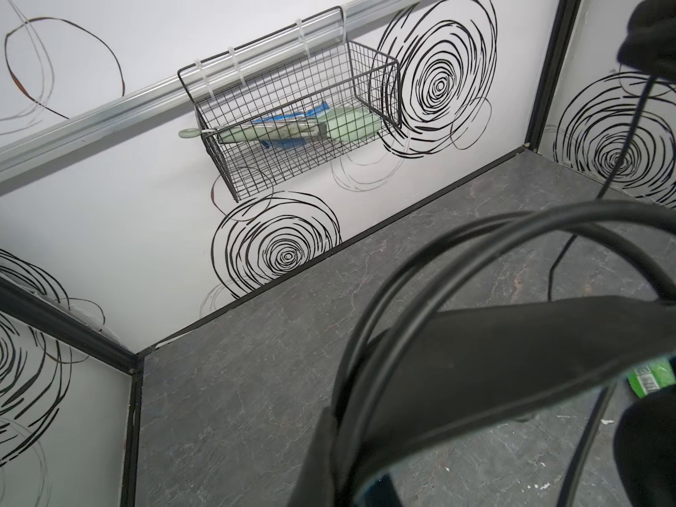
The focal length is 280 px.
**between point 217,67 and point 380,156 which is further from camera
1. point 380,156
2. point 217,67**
1

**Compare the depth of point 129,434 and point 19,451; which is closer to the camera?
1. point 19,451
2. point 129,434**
1

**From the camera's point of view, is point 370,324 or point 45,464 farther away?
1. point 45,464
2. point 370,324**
1

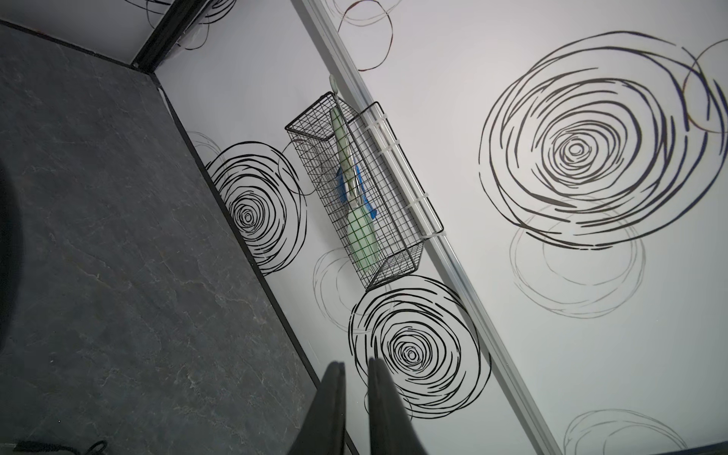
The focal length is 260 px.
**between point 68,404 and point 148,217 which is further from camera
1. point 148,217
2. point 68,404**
1

